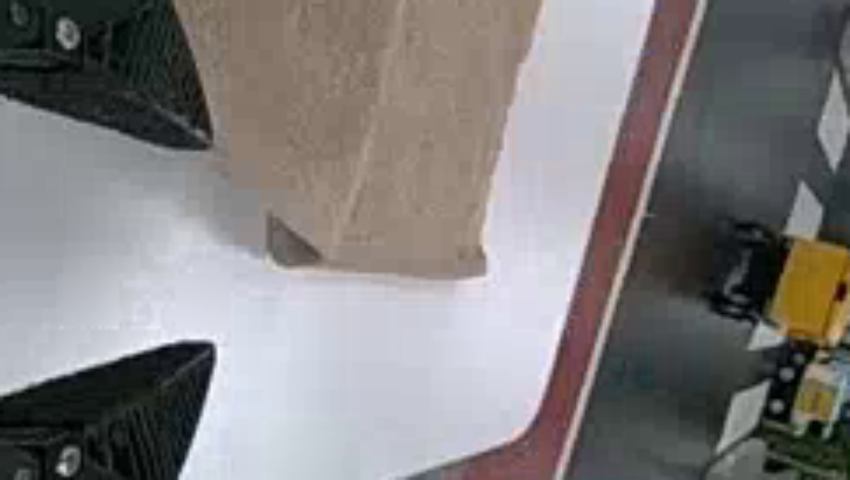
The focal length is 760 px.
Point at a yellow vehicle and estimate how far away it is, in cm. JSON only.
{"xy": [792, 285], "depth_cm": 450.7}
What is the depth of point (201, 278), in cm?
29.8
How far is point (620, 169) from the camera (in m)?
2.884
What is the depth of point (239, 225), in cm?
30.7
